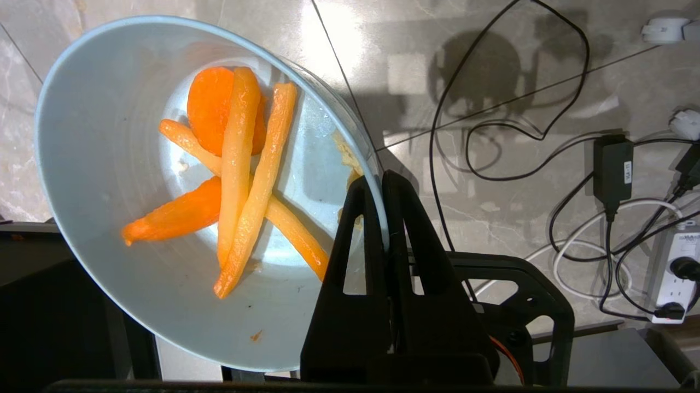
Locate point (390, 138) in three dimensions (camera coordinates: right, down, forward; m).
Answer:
(0.071, -0.113, 0.667)

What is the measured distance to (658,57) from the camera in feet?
1.812

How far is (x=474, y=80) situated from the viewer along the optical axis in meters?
0.606

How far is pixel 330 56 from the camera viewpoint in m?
0.626

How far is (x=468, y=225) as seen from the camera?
715 millimetres

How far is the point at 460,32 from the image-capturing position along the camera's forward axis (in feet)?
1.903

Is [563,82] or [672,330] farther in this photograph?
[672,330]

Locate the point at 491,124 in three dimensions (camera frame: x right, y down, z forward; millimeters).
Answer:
(249, -132, 629)

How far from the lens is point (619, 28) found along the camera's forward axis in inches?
21.43

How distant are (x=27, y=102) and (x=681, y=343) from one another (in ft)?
4.745

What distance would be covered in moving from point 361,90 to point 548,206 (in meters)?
0.418

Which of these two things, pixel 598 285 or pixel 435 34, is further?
pixel 598 285

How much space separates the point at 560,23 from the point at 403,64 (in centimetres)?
25.0

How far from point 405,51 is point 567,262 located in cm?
53.0

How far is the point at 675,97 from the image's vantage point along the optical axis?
1.874 ft

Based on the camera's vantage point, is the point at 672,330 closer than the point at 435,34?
No

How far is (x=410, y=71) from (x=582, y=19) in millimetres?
272

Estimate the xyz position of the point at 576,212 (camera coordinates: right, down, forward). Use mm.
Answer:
(430, 27, 673)

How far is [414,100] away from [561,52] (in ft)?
0.801

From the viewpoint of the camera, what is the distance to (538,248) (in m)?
0.714

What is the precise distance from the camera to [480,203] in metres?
0.693
